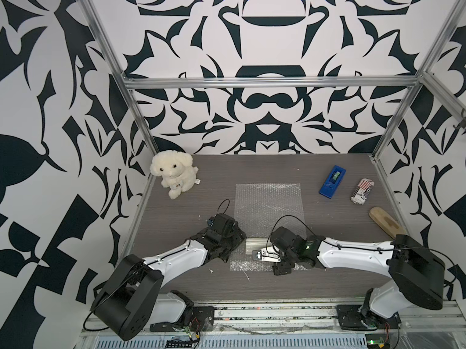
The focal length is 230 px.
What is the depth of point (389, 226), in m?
0.934
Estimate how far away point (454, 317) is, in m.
0.771
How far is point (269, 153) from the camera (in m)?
1.258
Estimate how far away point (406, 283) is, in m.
0.439
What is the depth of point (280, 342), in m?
0.717
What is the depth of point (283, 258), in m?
0.740
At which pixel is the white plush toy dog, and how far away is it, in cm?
(176, 169), 94.4 cm
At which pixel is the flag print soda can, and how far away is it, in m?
(360, 194), 1.029 m
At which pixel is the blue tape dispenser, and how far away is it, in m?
(332, 182), 1.055 m
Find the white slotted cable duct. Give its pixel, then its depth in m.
(326, 341), 0.722 m
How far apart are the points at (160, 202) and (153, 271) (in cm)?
66.6
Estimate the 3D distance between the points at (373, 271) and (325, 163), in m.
0.779
